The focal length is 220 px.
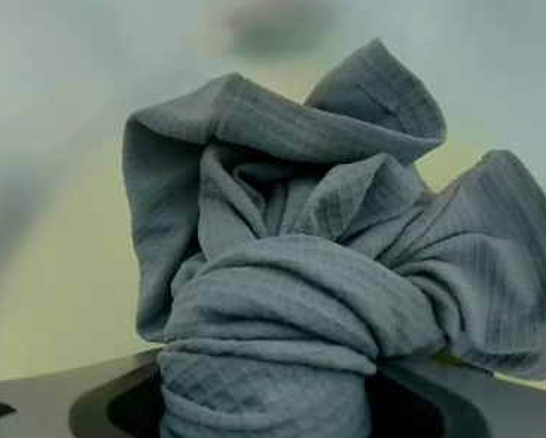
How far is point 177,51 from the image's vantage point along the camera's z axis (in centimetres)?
62.8

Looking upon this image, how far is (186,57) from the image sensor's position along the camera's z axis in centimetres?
61.8

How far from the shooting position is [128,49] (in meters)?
0.745

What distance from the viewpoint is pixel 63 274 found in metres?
0.349

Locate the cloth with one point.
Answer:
(298,303)

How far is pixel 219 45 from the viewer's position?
1.733 ft
